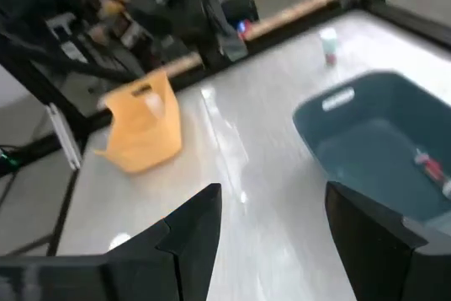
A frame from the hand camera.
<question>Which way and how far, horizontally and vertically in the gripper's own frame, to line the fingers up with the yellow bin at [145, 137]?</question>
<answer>Shift 18 cm to the left and 8 cm down.</answer>
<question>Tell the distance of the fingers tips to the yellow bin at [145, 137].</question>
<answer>About 38 cm straight-line.</answer>
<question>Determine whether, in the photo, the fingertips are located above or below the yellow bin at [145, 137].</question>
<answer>The fingertips appear below the yellow bin at [145, 137] in the photo.</answer>
